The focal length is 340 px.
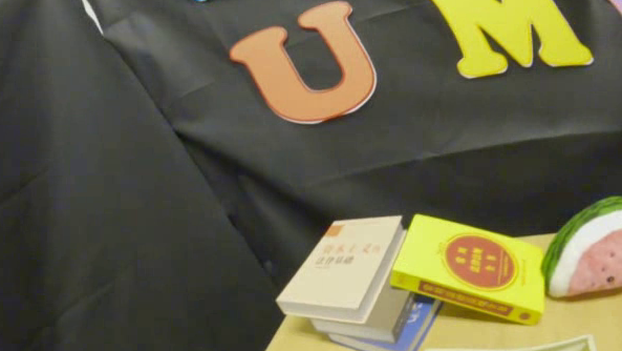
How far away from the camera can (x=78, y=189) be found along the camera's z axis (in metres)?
0.66

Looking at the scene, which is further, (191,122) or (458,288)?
(191,122)

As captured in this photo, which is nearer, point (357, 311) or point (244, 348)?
point (357, 311)

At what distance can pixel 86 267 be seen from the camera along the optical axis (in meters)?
0.64

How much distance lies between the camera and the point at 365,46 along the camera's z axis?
733mm

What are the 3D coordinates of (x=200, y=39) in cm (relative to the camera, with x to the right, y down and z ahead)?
(-27.4, -45.6, 84.2)

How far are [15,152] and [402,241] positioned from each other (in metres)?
0.88

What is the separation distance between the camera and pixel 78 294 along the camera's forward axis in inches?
23.86

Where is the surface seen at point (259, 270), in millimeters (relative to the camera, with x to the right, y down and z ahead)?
(-162, 346, 1032)

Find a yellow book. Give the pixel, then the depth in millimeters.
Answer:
(474, 267), 501 millimeters

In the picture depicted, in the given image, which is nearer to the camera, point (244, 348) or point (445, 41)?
point (445, 41)

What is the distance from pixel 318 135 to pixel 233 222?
0.43 metres

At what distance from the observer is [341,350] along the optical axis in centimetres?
52.5

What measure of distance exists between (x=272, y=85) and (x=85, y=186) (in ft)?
1.77

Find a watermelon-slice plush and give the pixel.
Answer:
(607, 246)

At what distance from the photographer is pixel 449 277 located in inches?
19.28

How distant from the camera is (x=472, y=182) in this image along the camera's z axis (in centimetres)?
75.5

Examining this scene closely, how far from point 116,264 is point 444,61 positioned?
37.42 inches

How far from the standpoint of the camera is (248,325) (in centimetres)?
95.1
